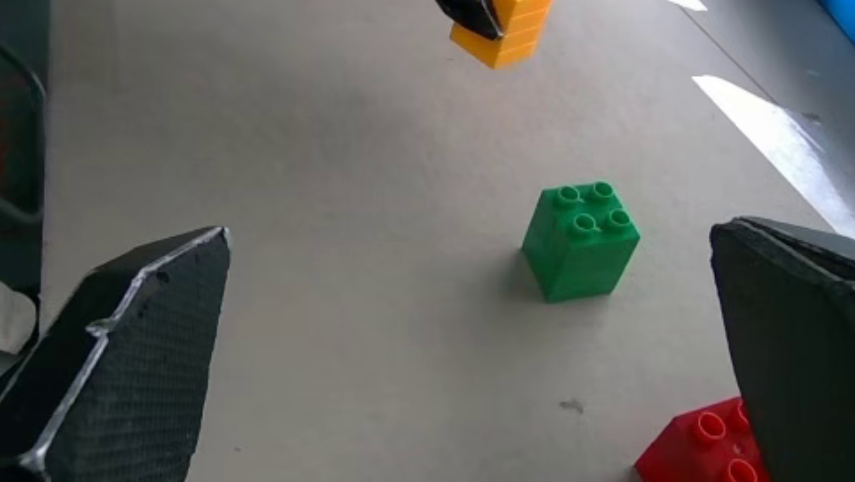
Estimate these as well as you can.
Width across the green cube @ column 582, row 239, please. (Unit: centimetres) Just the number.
4.9

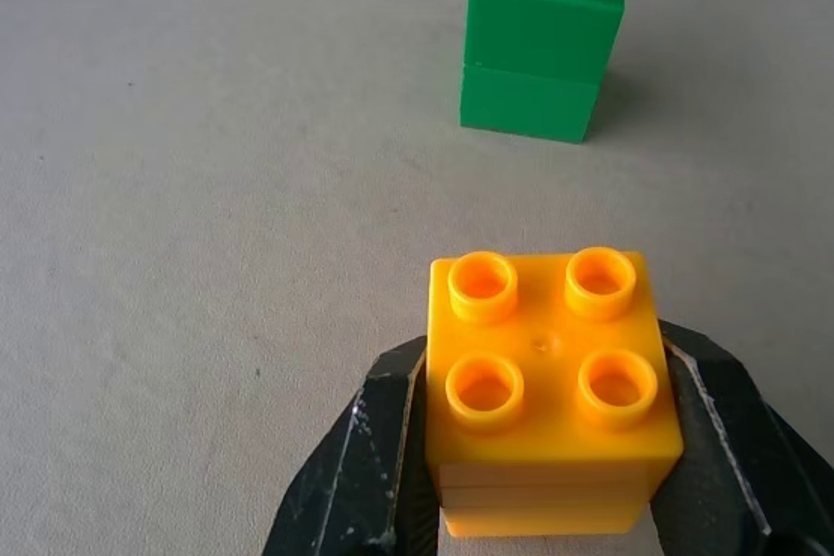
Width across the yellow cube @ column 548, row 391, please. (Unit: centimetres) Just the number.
3.1

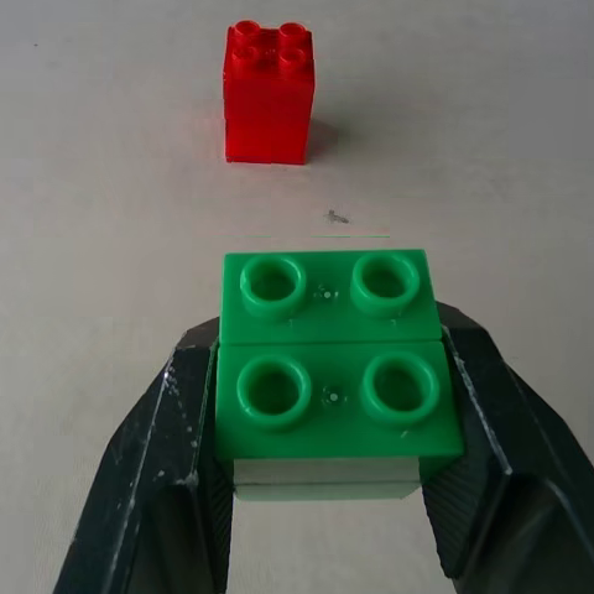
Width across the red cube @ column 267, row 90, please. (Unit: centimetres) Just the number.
2.7

